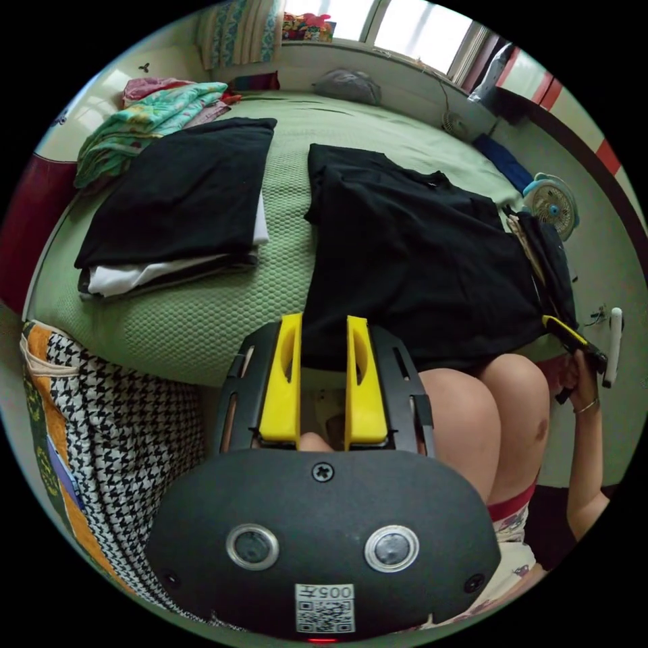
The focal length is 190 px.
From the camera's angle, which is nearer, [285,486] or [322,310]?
[285,486]

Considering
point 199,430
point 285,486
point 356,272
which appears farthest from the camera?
point 199,430

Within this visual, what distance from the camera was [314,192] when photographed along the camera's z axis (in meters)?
0.250

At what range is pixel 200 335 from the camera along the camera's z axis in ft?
0.653

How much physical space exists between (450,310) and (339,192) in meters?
0.237

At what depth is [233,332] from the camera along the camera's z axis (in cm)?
20.6

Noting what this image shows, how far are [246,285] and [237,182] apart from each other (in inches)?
6.37

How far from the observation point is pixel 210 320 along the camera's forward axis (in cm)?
20.1

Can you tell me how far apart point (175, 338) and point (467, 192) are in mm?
722

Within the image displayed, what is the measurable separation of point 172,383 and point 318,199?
548mm

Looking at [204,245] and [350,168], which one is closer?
[204,245]

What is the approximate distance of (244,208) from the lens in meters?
0.203

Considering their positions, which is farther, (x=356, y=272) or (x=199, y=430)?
(x=199, y=430)

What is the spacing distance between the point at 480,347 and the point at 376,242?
0.759 feet

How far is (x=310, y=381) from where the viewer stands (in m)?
0.233

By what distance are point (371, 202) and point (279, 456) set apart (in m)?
0.309

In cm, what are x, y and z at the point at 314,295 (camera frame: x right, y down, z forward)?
(-1.6, -4.0, 22.7)

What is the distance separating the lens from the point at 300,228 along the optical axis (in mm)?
243

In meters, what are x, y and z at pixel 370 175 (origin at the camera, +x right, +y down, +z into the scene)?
(0.081, -0.293, 0.287)

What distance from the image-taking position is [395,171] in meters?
0.314

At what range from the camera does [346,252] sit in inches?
9.59

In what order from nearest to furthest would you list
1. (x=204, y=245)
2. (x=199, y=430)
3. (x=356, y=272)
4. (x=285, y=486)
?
1. (x=285, y=486)
2. (x=204, y=245)
3. (x=356, y=272)
4. (x=199, y=430)

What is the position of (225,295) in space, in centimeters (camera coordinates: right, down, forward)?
(-12.4, -4.1, 20.7)
